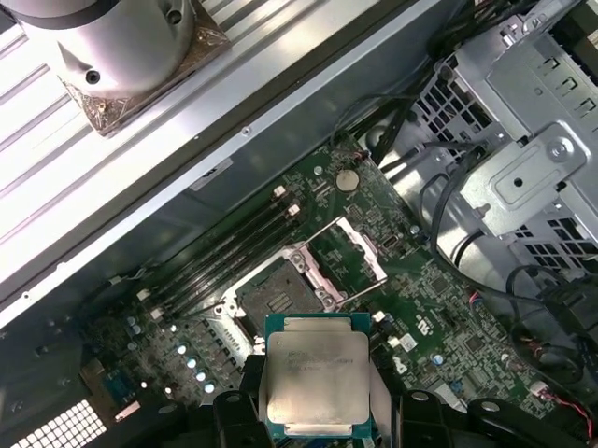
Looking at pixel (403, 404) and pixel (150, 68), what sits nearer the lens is pixel (403, 404).
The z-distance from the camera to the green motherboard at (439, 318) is 32.3 cm.
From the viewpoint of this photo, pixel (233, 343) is 32.5 cm away.
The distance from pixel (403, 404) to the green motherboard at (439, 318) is 23.6 cm.
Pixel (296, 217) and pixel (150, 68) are 19.2 cm apart.
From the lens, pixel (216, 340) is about 32.4 cm away.
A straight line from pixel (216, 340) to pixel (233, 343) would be 1.5 cm long.
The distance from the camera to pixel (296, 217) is 32.2 cm.
